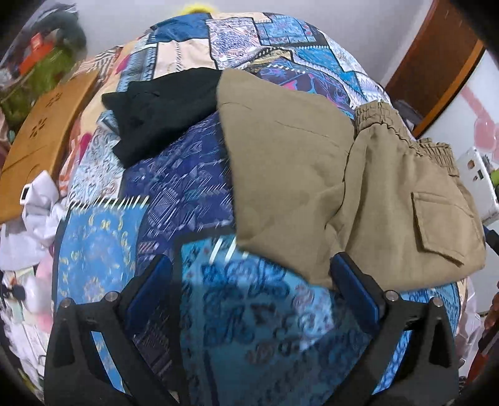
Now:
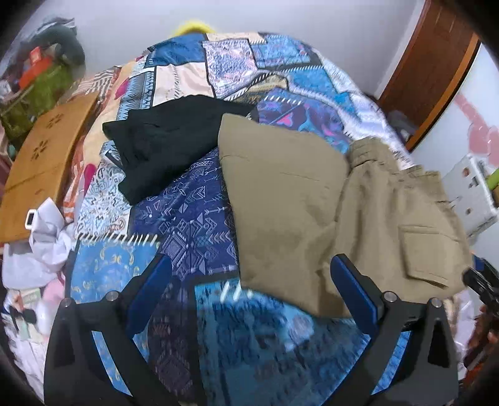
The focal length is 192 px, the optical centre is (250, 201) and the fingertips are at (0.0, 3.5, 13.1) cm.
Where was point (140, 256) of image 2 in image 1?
[129, 220]
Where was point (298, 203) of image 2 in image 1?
[303, 158]
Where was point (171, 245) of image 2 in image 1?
[161, 202]
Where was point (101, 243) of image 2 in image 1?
[91, 209]
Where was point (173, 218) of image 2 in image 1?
[165, 175]
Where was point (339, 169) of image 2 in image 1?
[346, 130]
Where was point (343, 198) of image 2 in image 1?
[350, 161]
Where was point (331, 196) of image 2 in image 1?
[339, 155]
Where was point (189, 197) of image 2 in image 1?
[184, 153]
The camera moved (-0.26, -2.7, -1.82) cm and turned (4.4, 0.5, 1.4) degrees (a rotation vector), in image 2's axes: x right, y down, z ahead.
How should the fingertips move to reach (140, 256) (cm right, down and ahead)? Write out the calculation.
In image 1: (129, 220)
Lens distortion: too large to triangulate
Estimated depth ≈ 19.1 cm
Right of the camera ≈ -12.8 cm
Down from the camera ≈ 6.5 cm
Offset = (right, down, depth) − fingertips = (-12.8, 6.5, 19.1) − (0.0, 3.5, 13.1) = (-12.8, 3.0, 6.0) cm
If I closed now, would that point be between the fingertips? no
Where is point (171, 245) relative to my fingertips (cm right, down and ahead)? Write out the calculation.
In image 1: (161, 202)
Lens distortion: too large to triangulate
Estimated depth ≈ 16.8 cm
Right of the camera ≈ -7.4 cm
Down from the camera ≈ 4.2 cm
Offset = (right, down, depth) − fingertips = (-7.4, 4.2, 16.8) − (0.0, 3.5, 13.1) = (-7.4, 0.7, 3.7) cm
If I closed now, would that point be between the fingertips? no
